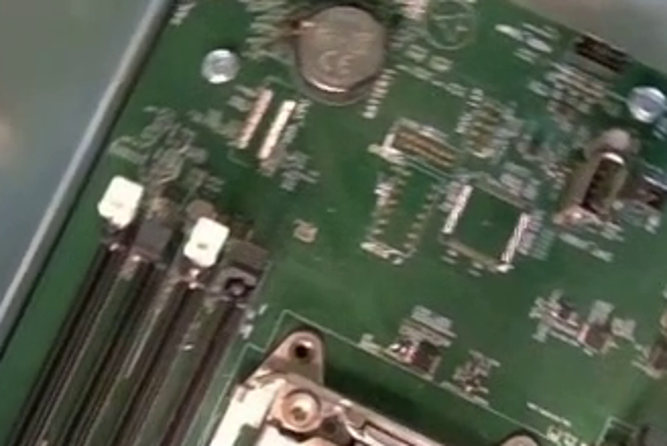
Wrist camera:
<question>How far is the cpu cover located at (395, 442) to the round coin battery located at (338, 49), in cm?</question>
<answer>9.0 cm.</answer>
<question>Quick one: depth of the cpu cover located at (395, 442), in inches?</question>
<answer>7.1 in.</answer>
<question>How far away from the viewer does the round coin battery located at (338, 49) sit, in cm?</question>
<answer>18.4 cm.</answer>
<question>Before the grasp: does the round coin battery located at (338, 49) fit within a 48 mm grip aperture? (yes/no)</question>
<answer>Yes.</answer>
